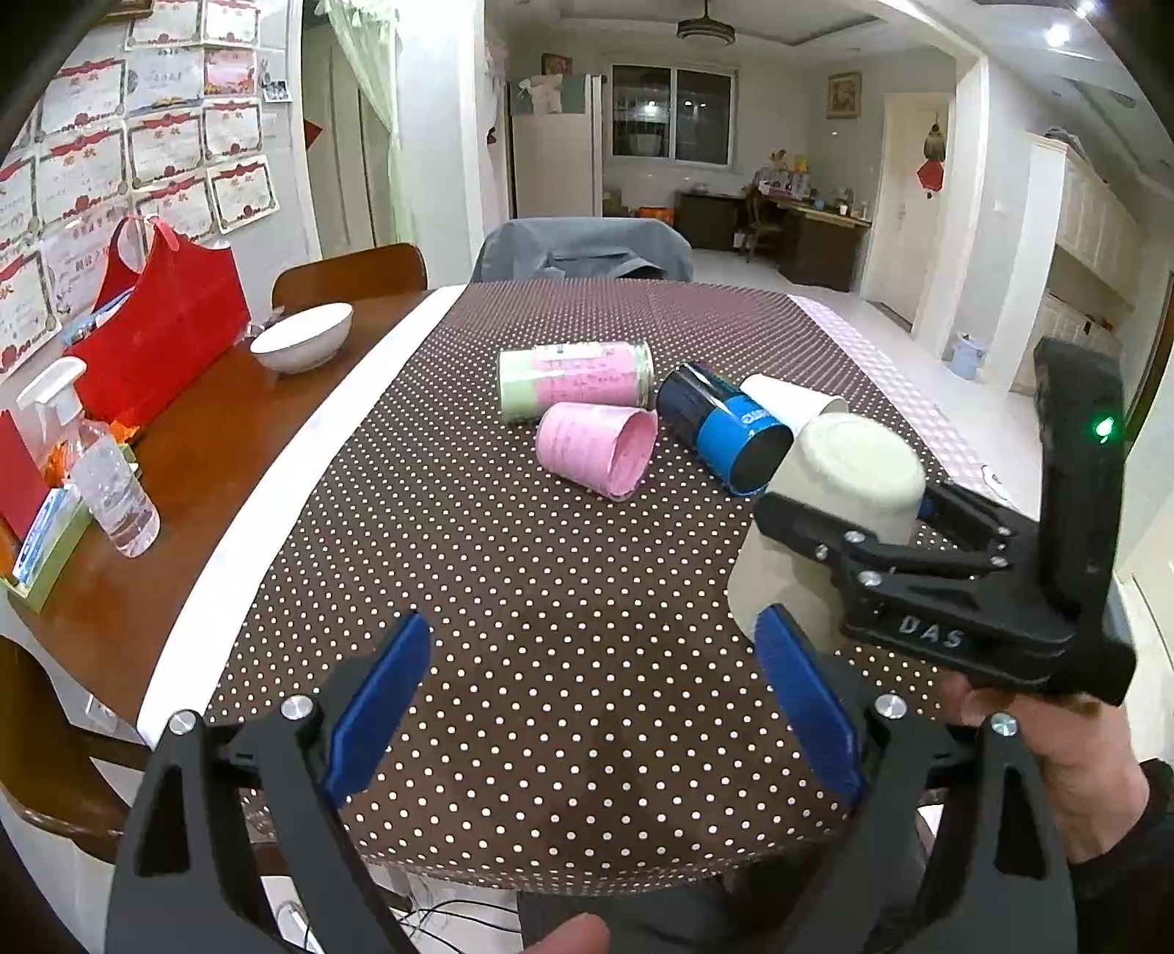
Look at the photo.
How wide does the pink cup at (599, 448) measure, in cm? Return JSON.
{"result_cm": 5.9}
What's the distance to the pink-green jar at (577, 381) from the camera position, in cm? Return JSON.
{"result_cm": 37.0}
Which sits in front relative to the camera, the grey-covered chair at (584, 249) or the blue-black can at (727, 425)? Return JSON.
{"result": "blue-black can"}
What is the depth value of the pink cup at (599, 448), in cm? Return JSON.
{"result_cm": 30.3}
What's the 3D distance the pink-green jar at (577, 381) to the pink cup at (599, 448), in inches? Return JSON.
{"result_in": 3.7}
